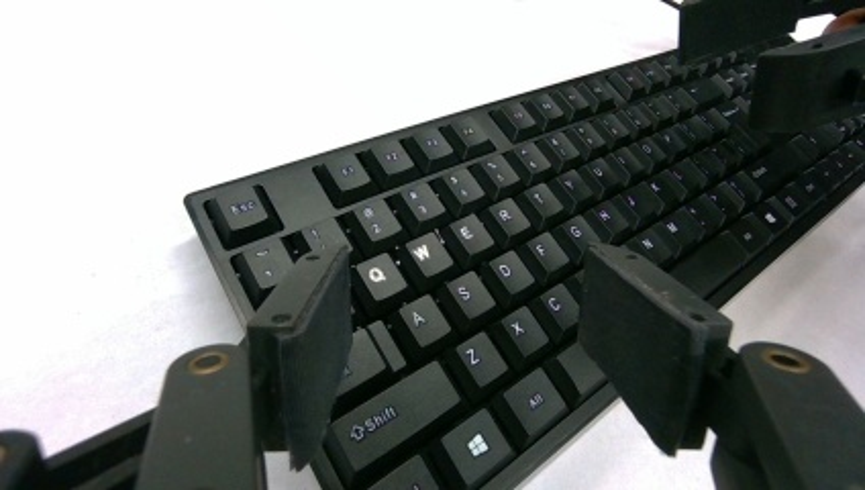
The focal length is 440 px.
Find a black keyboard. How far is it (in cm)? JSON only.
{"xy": [617, 158], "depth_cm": 20.4}
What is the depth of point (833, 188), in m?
0.24
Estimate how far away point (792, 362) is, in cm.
6.3
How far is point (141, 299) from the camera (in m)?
0.14
